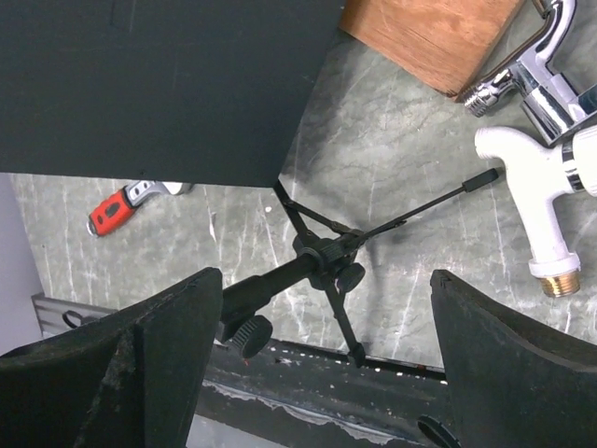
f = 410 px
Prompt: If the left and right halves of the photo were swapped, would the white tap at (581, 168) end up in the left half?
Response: Yes

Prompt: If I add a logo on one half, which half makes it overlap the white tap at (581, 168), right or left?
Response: Right

